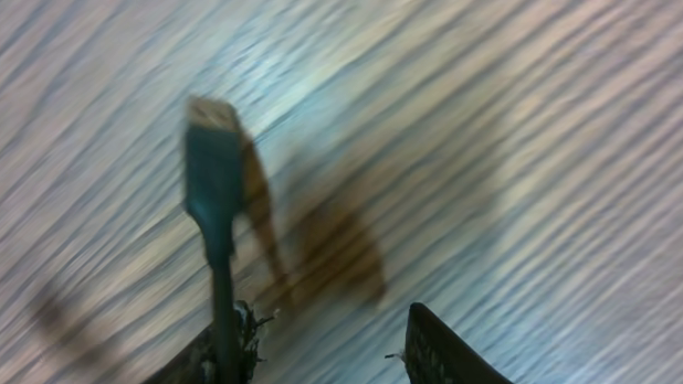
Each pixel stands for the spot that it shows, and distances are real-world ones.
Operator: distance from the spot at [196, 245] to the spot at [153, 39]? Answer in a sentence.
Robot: It's about 6.3 centimetres.
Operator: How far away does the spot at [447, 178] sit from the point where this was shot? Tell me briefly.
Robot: Looks like 11.0 centimetres.
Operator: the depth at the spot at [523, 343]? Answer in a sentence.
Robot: I'd say 11.5 centimetres.
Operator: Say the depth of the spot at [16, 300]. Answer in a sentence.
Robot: It's about 11.0 centimetres away.
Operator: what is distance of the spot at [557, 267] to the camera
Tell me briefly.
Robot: Roughly 11.3 centimetres.
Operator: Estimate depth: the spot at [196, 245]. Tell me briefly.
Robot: Somewhere near 11.0 centimetres.
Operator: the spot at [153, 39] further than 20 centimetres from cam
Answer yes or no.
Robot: No.
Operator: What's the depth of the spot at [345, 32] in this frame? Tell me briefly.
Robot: Approximately 10.6 centimetres.
